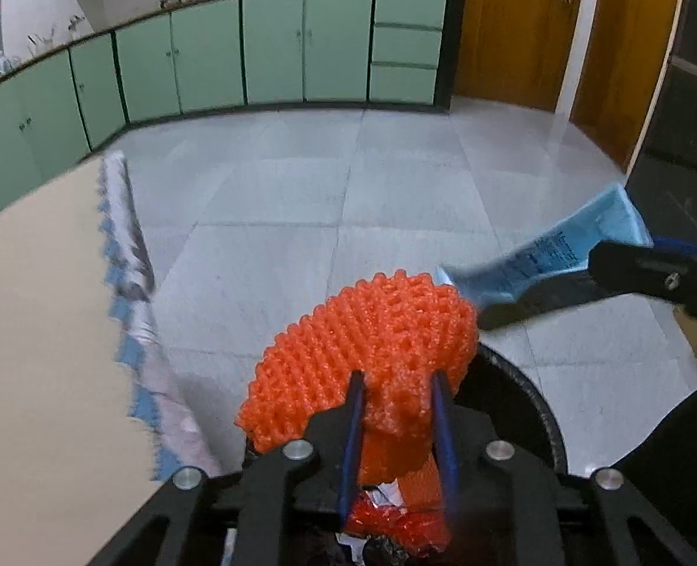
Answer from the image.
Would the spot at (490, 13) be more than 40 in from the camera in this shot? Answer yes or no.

Yes

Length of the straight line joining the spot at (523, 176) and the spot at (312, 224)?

About 935 mm

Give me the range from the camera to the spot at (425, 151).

About 1514 mm

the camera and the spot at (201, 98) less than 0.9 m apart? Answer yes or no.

No

